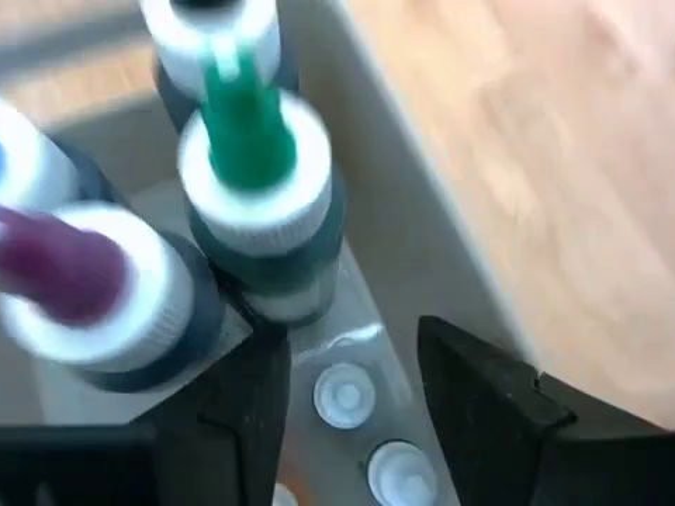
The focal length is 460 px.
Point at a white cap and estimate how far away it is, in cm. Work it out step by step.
Position in the image: (401, 471)
Edge pixels: (367, 473), (435, 473)
Span in the image = 435 - 367 = 68 px
Real span ≈ 2.2 cm
Depth = focal length · real span / span in the image = 460 · 2.2 / 68 = 14.9 cm
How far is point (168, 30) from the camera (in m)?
0.089
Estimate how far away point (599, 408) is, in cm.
6.2
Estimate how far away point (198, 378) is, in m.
0.073
